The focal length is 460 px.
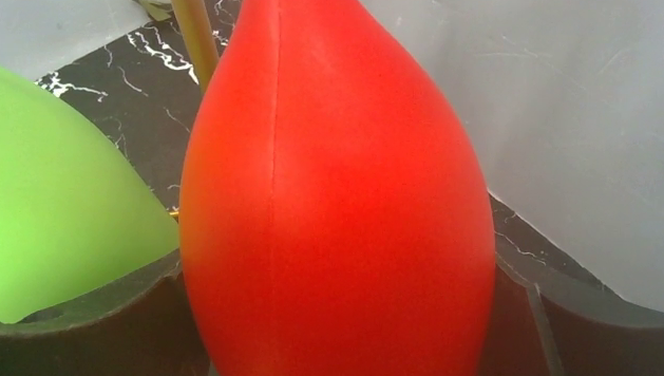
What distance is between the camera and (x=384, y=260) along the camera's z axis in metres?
0.073

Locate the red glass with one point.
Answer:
[337,181]

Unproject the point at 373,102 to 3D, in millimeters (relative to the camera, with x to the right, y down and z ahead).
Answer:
(6, -13, 71)

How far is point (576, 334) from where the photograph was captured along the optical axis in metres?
0.062

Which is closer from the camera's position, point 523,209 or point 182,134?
point 523,209

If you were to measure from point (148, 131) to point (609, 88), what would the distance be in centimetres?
37.0

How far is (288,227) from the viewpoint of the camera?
71 mm

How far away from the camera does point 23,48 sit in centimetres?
43.9

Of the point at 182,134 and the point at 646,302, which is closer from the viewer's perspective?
the point at 646,302

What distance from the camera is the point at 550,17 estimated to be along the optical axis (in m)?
0.240

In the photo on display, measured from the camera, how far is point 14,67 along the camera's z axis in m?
0.444

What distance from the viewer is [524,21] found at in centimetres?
25.5

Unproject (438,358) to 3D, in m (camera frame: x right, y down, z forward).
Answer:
(0.020, 0.031, 0.083)

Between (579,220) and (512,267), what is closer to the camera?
(512,267)

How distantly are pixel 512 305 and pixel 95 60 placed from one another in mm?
497

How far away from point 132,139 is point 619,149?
0.386m

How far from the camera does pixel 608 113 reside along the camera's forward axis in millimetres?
250

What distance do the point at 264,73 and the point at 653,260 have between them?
331 mm
